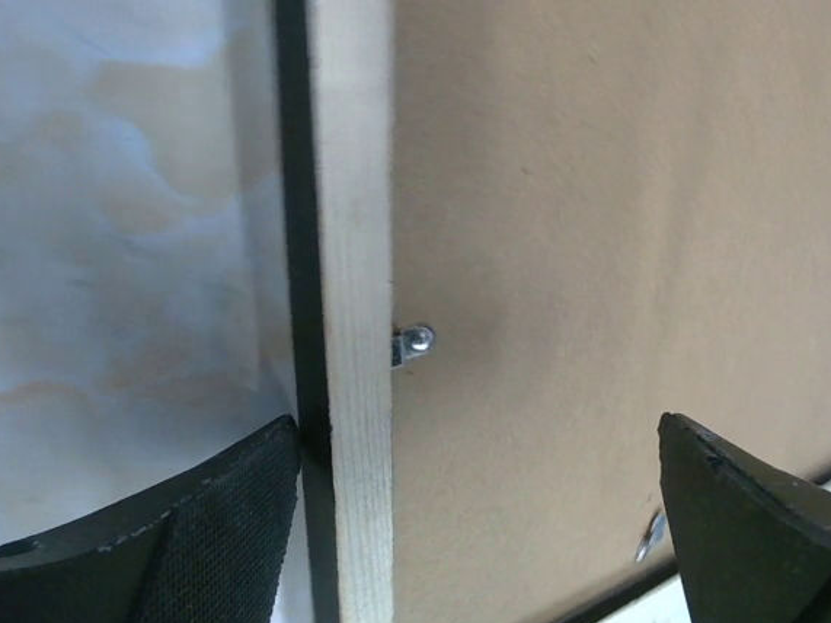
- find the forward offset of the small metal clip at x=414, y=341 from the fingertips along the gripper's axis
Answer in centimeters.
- Close to 2.5 cm.
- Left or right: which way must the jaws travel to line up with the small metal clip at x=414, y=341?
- Left!
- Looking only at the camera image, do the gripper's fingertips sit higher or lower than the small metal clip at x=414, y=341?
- In the camera image, the gripper's fingertips appear lower than the small metal clip at x=414, y=341.
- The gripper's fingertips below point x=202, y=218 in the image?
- Yes.
